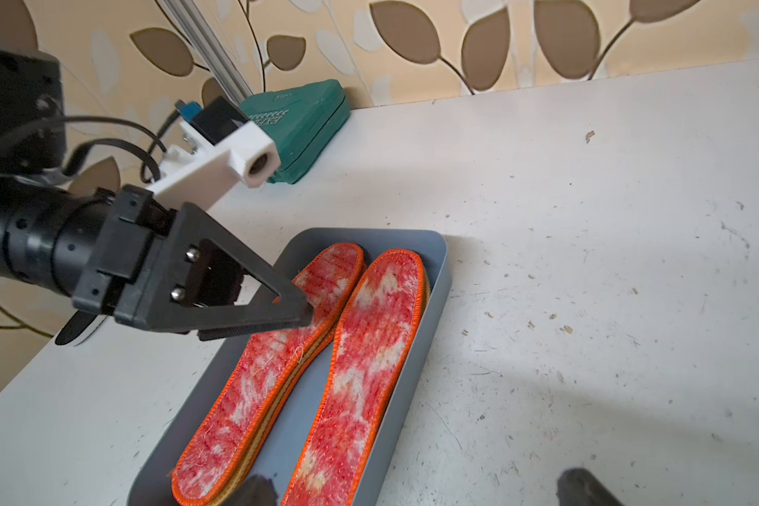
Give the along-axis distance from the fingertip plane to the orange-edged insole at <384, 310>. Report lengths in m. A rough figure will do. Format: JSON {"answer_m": 0.19}
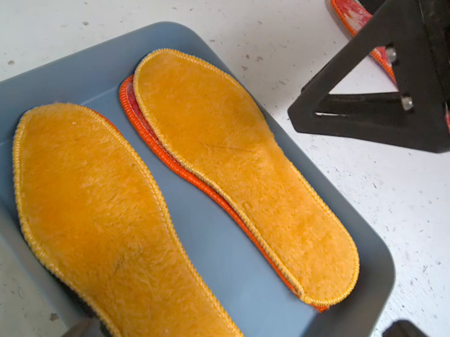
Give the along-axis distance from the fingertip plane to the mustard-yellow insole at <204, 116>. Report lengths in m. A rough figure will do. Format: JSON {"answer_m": 0.17}
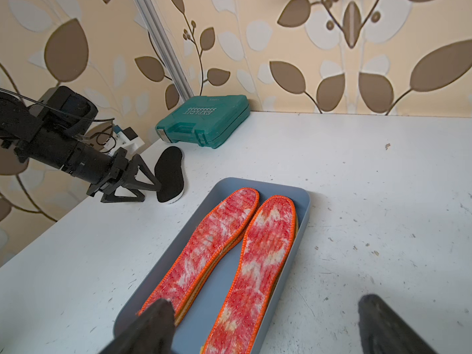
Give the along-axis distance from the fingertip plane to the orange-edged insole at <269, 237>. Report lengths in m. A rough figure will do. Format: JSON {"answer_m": 0.20}
